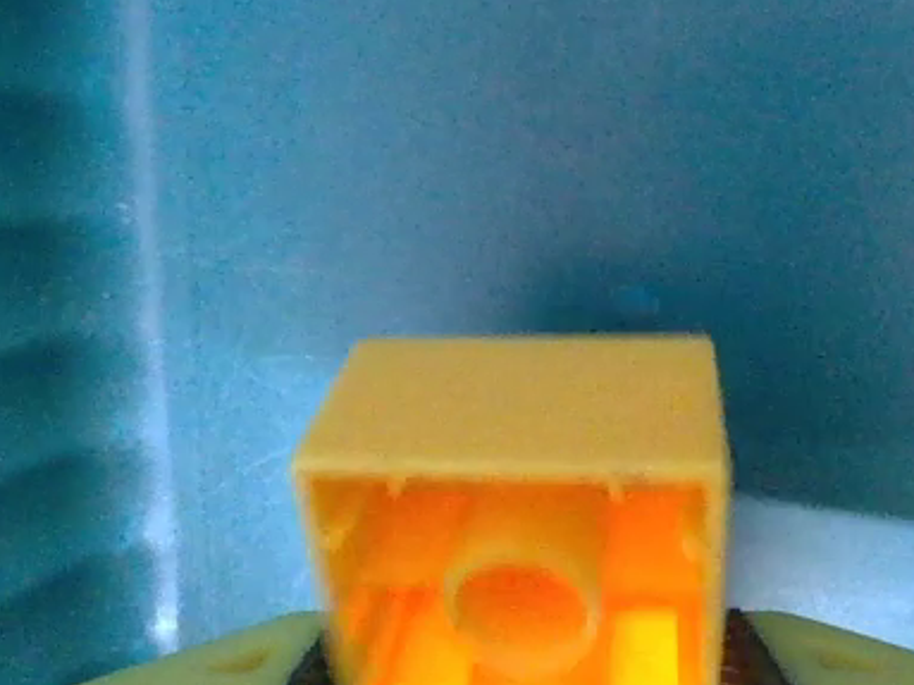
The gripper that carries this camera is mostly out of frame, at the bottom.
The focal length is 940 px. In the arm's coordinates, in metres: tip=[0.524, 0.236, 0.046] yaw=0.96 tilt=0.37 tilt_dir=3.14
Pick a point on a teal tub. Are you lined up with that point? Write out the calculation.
Teal tub: at (760, 39)
Where the gripper would land: (537, 657)
Offset right in the image ~ 0.020 m
Offset up in the image ~ 0.062 m
Image right, in the arm's axes = (cos(yaw), sin(yaw)) = (cos(0.96), sin(0.96)) = (0.574, 0.819)
Image up, in the arm's axes = (-sin(yaw), cos(yaw)) = (-0.819, 0.574)
Move = offset right * image right + offset up * image up = 0.020 * (0.574, 0.819) + 0.062 * (-0.819, 0.574) = (-0.039, 0.052) m
Goal = tip + move = (0.524, 0.236) + (-0.039, 0.052) = (0.485, 0.288) m
Distance to move = sqrt((-0.039)**2 + 0.052**2) = 0.065 m
Lined up (within 0.02 m)? 0.065 >= 0.02, so no
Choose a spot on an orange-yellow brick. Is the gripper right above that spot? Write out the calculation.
Orange-yellow brick: at (521, 445)
Where the gripper would land: (537, 657)
Offset right in the image ~ 0.002 m
Offset up in the image ~ 0.027 m
Image right, in the arm's axes = (cos(yaw), sin(yaw)) = (cos(0.96), sin(0.96)) = (0.574, 0.819)
Image up, in the arm's axes = (-sin(yaw), cos(yaw)) = (-0.819, 0.574)
Move = offset right * image right + offset up * image up = 0.002 * (0.574, 0.819) + 0.027 * (-0.819, 0.574) = (-0.021, 0.017) m
Goal = tip + move = (0.524, 0.236) + (-0.021, 0.017) = (0.503, 0.253) m
Distance to move = sqrt((-0.021)**2 + 0.017**2) = 0.027 m
Lined up (within 0.02 m)? 0.027 >= 0.02, so no
